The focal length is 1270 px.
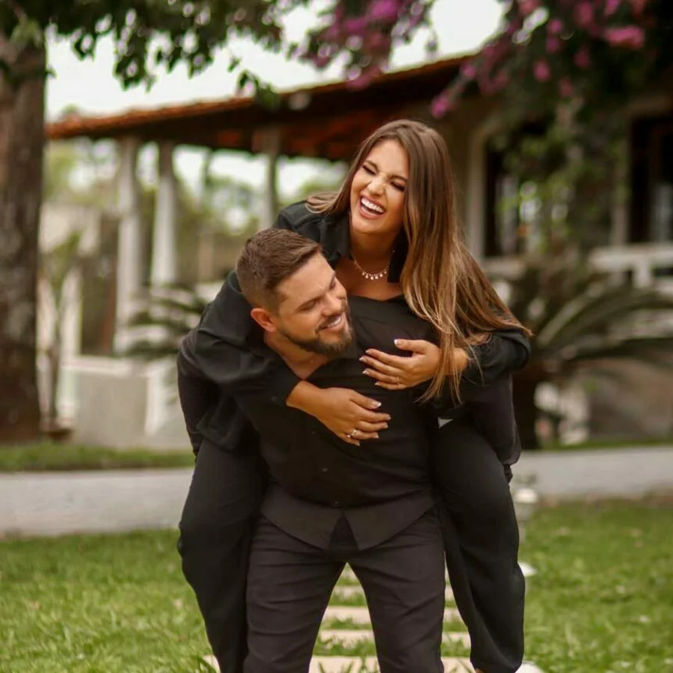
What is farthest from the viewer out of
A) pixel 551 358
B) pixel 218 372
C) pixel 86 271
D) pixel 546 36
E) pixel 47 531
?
pixel 86 271

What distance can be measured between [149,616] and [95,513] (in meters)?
2.92

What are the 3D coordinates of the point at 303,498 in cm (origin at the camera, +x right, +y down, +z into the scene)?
(-8, 40, 312)

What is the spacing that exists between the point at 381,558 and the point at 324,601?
0.64ft

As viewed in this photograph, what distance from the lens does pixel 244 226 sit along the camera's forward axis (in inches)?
1848

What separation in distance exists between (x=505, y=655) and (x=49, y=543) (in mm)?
3762

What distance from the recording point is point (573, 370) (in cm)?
1134

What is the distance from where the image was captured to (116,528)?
7.30m

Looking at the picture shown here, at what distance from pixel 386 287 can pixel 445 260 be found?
0.56ft

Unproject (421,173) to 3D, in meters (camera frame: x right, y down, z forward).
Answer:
(0.20, -0.39, 3.01)

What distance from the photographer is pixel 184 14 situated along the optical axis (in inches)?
233

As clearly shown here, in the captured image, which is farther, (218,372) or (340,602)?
(340,602)

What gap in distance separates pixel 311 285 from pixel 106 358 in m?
16.1

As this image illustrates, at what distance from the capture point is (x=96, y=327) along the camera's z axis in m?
24.3

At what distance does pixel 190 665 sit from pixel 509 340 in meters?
1.81

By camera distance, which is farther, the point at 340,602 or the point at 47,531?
the point at 47,531

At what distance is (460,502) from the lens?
316cm

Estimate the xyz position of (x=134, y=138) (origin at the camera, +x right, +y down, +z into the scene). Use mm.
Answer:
(-2815, -2750, 17656)

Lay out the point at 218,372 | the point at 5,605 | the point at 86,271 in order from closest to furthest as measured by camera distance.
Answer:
the point at 218,372
the point at 5,605
the point at 86,271

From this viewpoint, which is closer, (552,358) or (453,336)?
(453,336)

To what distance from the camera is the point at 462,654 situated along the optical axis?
448cm

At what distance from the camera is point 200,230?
40.2 meters

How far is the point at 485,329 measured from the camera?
10.2ft
